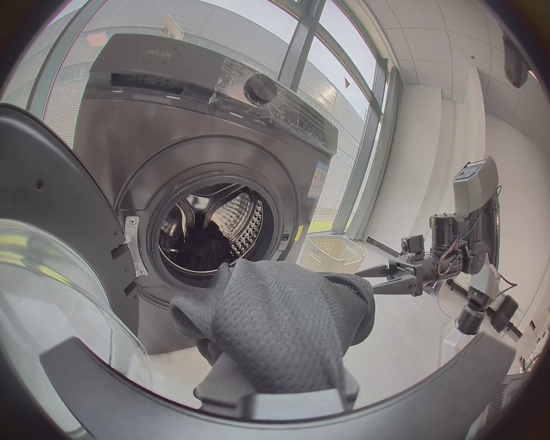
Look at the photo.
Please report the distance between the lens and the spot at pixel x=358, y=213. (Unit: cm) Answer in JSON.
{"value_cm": 194.9}
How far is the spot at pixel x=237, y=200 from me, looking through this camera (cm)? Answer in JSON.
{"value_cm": 64.2}
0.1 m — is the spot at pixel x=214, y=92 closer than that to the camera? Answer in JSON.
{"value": false}
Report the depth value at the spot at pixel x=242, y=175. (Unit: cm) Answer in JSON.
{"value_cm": 28.8}
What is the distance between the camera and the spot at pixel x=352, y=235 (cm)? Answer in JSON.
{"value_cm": 202.4}
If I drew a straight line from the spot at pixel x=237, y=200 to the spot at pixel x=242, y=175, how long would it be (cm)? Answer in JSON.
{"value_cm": 36.9}
